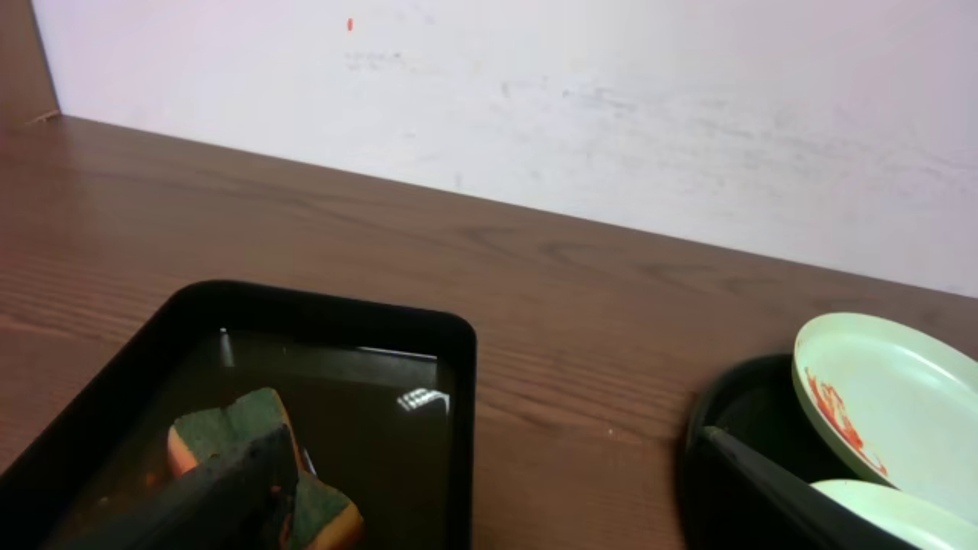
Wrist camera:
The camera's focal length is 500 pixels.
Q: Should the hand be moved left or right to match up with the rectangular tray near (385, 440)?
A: Left.
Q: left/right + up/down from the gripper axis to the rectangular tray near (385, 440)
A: Left by 6.1 cm, down by 14.0 cm.
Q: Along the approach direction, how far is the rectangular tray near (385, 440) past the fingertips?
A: 14.5 cm.
